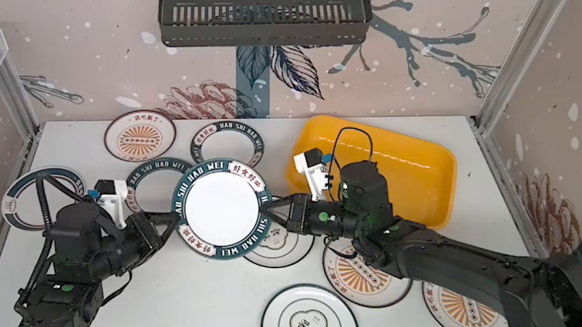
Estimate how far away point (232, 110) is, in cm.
124.1
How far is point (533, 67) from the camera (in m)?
1.092
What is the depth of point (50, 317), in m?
0.573
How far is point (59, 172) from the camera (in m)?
1.119
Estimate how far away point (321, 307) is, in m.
0.910
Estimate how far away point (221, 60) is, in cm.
114.5
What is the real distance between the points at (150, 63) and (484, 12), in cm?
75.9
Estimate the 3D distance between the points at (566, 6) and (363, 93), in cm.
44.5
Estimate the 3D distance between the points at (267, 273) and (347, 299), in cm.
16.1
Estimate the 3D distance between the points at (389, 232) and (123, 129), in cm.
75.2
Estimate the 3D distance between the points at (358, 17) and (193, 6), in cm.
32.9
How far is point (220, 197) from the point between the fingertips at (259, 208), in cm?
7.2
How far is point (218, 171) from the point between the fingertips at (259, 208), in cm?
10.1
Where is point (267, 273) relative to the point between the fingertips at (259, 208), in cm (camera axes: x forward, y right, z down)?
10.7, 2.2, 14.1
